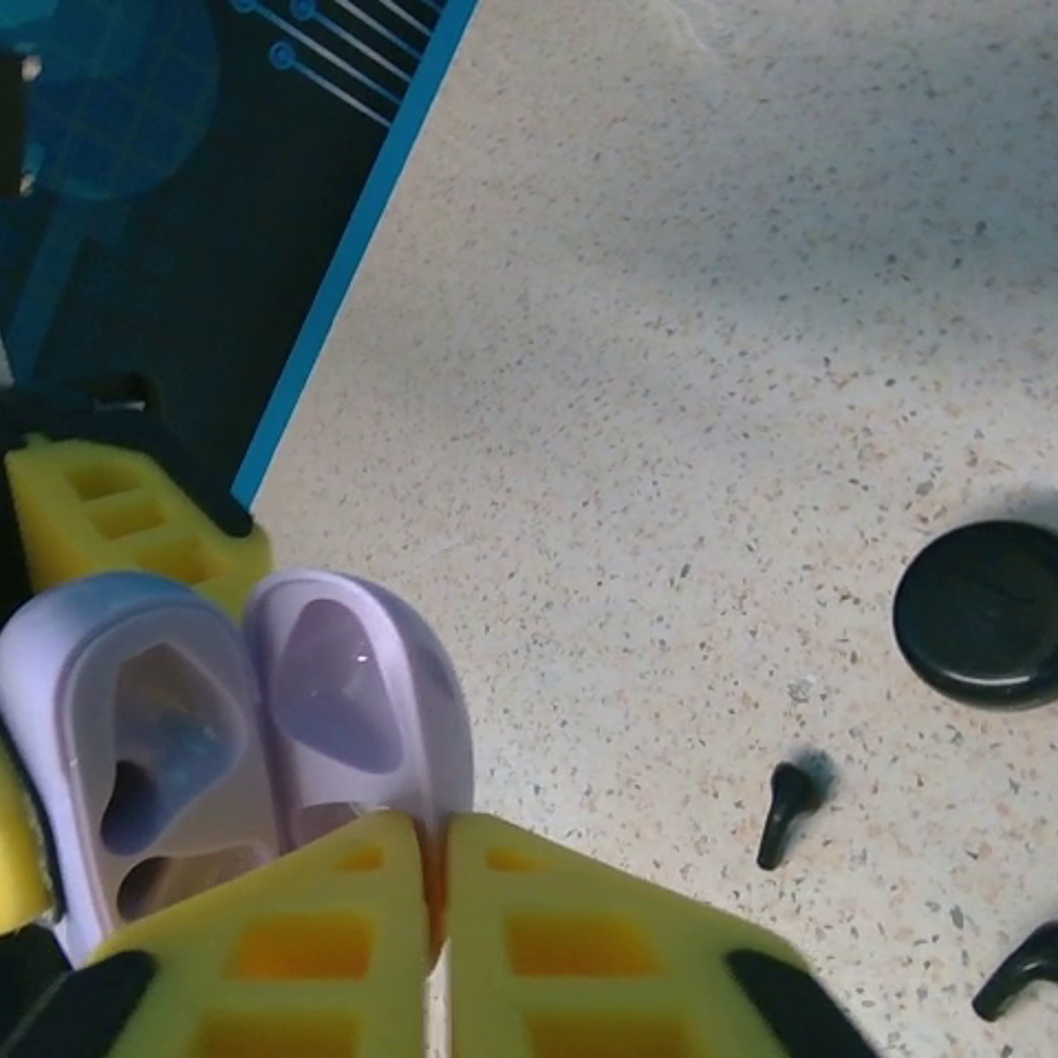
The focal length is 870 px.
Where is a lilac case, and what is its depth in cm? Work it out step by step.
Location: (188, 748)
Opposite edges: (35, 787), (435, 641)
Span in the image = √((435 - 35)² + (787 - 641)²) = 426 px
Actual span ≈ 4.2 cm
Depth = focal length × actual span / span in the image = 870 × 4.2 / 426 = 8.6 cm
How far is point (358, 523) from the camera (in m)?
0.519
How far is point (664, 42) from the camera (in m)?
0.417
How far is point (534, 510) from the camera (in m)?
0.393
